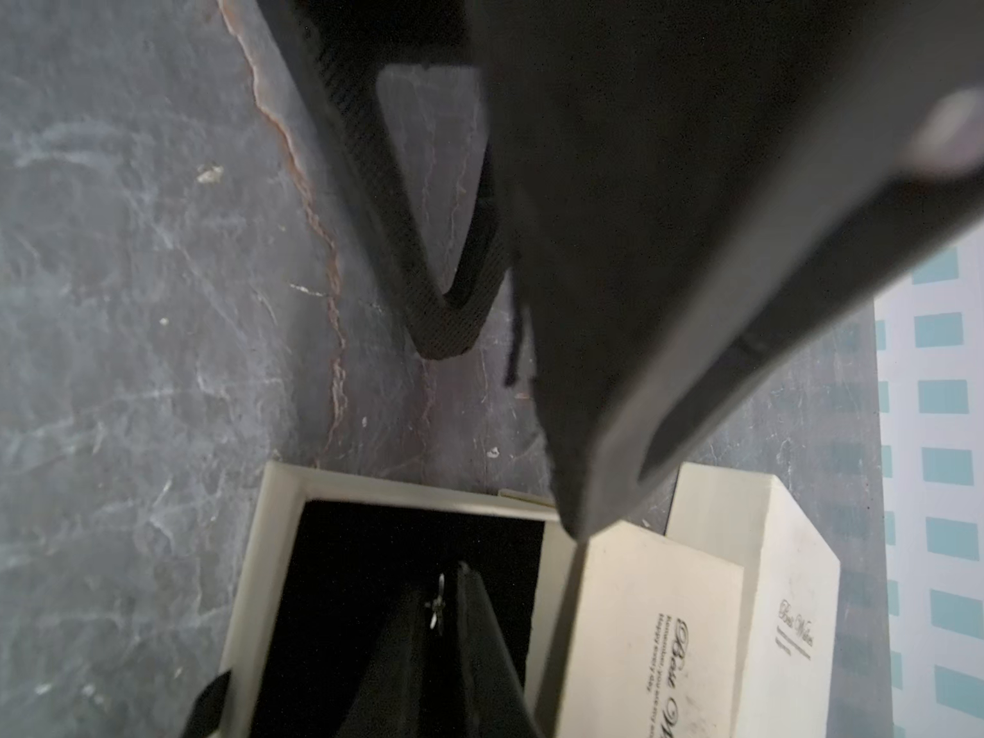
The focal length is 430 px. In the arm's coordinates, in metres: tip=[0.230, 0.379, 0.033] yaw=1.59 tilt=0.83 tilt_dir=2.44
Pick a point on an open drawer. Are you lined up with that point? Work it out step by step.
Open drawer: at (263, 565)
Going straight down, the gripper lands at: (434, 618)
Offset right in the picture: about -0.034 m
Offset up in the picture: about 0.013 m
Picture right, in the arm's axes = (cos(yaw), sin(yaw)) = (cos(1.59), sin(1.59)) = (-0.019, 1.000)
Picture up, in the arm's axes = (-sin(yaw), cos(yaw)) = (-1.000, -0.019)
Move = offset right * picture right + offset up * picture up = -0.034 * (-0.019, 1.000) + 0.013 * (-1.000, -0.019) = (-0.012, -0.034) m
Goal = tip + move = (0.230, 0.379) + (-0.012, -0.034) = (0.218, 0.345) m
Length of the move = sqrt((-0.012)^2 + (-0.034)^2) = 0.036 m
Lined up (within 0.02 m)? 0.036 >= 0.02, so no
